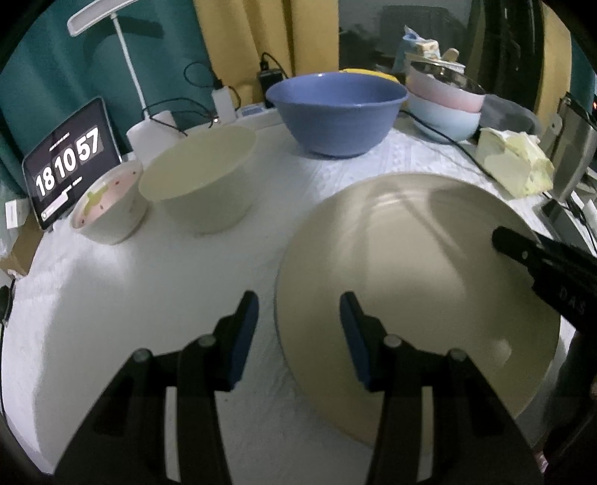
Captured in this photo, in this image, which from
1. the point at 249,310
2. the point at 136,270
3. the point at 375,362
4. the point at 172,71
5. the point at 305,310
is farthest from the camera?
the point at 172,71

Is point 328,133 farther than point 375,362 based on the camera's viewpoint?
Yes

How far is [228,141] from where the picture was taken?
22.2cm

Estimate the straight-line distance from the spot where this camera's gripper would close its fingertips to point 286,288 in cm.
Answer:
1.0

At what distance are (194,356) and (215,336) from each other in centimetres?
1.5

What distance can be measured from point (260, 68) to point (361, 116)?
0.225 meters

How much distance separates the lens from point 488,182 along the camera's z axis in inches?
8.14

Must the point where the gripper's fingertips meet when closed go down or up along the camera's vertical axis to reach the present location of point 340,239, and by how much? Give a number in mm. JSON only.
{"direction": "up", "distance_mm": 36}

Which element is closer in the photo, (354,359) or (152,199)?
(354,359)

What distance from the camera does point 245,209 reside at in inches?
8.16

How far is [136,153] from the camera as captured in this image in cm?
31.5

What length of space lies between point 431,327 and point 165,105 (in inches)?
19.86

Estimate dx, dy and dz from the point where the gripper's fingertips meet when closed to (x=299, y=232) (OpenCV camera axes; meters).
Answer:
(0.002, -0.040, 0.021)

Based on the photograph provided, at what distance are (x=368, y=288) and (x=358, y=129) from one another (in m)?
0.153

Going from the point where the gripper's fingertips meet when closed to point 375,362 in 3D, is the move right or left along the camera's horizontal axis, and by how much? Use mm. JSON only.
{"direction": "right", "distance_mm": 28}

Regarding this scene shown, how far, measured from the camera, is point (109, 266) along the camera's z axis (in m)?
0.195

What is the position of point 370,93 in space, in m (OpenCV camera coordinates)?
(0.101, -0.202, 0.256)

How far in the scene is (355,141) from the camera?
219 mm

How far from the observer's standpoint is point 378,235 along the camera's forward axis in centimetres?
16.5

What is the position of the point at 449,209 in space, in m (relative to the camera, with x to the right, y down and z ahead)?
(0.128, -0.027, 0.161)

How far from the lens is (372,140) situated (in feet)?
0.740

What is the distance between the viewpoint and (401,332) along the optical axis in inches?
4.77

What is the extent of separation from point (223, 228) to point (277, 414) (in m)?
0.161

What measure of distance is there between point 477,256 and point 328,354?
0.447 feet

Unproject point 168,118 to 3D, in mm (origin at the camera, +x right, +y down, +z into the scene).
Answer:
(-223, -212, 307)

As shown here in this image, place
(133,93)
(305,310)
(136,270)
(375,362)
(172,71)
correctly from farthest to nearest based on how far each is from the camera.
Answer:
(172,71) → (133,93) → (136,270) → (305,310) → (375,362)

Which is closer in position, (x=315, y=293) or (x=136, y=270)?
(x=315, y=293)
